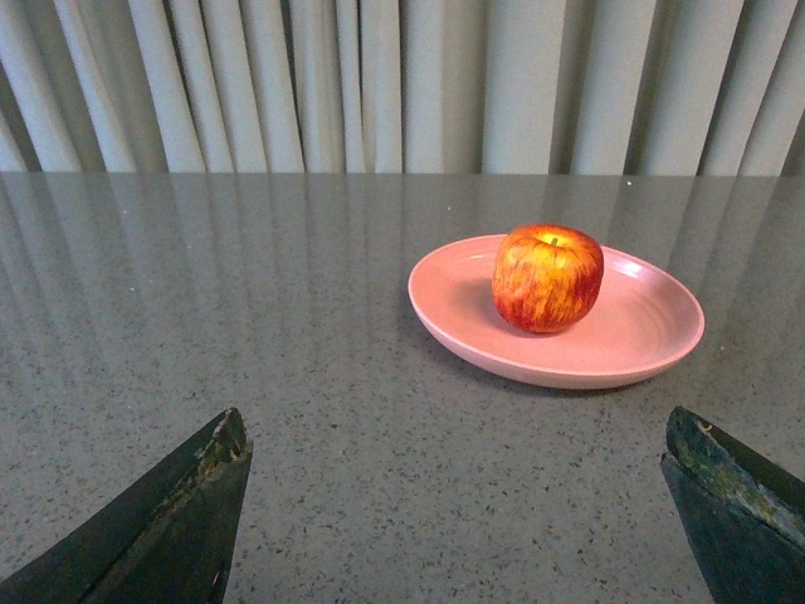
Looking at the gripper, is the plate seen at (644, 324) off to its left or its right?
right
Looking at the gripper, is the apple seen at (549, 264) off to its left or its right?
right
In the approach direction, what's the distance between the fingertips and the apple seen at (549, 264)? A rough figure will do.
20 centimetres
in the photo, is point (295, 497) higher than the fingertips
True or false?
false
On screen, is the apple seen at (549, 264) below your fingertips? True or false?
false
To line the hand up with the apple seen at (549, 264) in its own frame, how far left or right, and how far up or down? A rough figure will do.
right 8 centimetres; down 6 centimetres
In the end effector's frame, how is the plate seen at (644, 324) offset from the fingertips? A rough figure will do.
right 16 centimetres; down 11 centimetres; forward 22 centimetres
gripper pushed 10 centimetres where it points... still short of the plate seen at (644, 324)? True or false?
true
